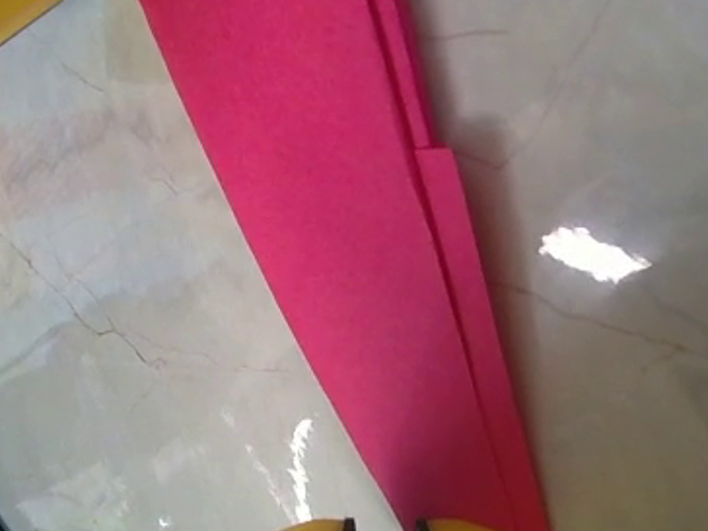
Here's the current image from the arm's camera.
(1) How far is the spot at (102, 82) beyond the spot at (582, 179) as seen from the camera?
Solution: 59 millimeters
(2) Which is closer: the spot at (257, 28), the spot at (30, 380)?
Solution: the spot at (257, 28)
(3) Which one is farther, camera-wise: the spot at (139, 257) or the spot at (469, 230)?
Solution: the spot at (139, 257)
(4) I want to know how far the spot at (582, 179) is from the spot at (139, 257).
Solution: 90 millimeters
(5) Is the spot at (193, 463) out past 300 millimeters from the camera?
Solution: no
